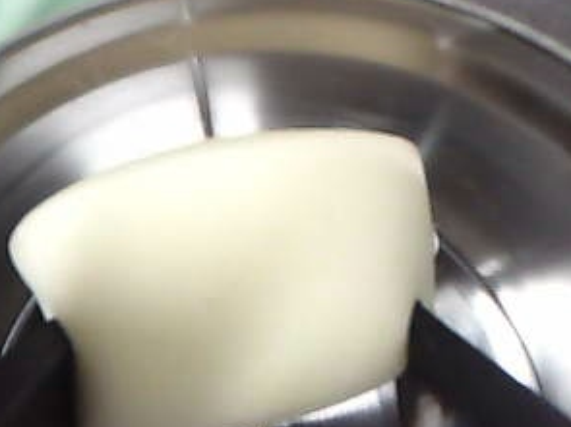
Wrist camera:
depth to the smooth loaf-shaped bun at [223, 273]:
10.9 cm
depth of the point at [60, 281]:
11.1 cm
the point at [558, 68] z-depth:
11.9 cm
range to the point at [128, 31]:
12.7 cm
